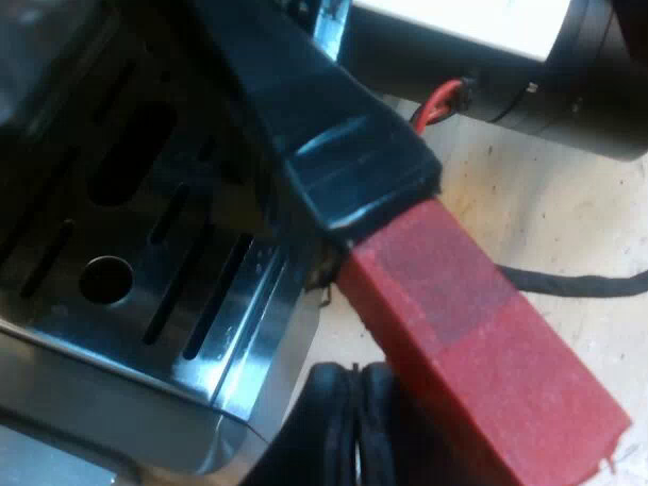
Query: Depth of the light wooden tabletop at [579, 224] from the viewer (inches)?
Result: Approximately 13.3 in.
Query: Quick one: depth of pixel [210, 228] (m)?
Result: 0.253 m, roughly.
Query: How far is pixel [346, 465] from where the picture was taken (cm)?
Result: 8.5 cm or so.
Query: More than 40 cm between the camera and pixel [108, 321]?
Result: Nope
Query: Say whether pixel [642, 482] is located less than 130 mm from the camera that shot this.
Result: Nope
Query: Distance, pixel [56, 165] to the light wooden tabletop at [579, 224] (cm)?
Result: About 25.2 cm, straight-line.
